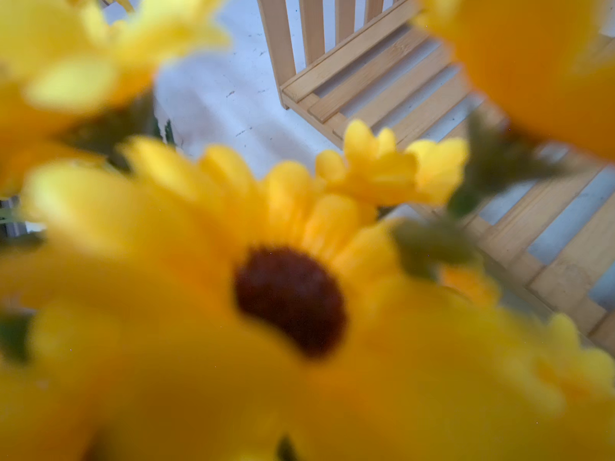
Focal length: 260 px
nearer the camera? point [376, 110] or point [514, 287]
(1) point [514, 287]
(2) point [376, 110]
1
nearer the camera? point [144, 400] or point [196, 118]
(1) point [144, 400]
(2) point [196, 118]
1
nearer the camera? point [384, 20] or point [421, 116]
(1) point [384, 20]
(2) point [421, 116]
2
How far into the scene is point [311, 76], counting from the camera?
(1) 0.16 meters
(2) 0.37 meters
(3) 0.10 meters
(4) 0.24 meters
4
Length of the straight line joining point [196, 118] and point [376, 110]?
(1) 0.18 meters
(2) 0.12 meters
1
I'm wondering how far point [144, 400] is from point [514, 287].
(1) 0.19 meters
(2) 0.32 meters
1
